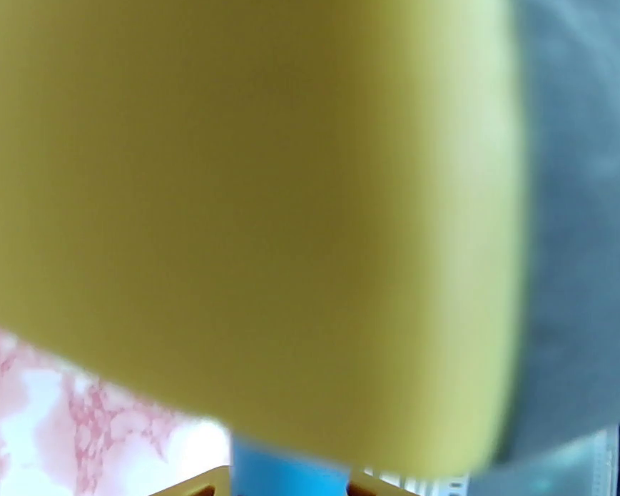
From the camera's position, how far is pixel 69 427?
21.7 cm

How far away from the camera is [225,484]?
0.079 meters

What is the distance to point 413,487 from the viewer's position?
13.49 inches

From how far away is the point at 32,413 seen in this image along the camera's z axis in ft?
0.680

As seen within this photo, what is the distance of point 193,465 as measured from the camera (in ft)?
0.823

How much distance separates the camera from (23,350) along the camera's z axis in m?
0.217

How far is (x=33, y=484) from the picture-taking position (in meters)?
0.193

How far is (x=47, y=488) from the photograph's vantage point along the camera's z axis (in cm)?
19.6
